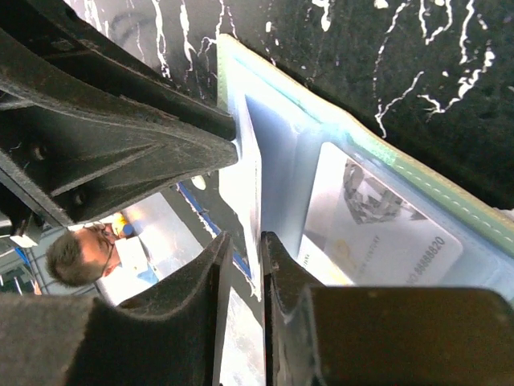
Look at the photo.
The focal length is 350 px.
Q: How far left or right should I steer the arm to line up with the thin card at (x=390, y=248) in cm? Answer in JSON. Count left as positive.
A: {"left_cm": -5.0}
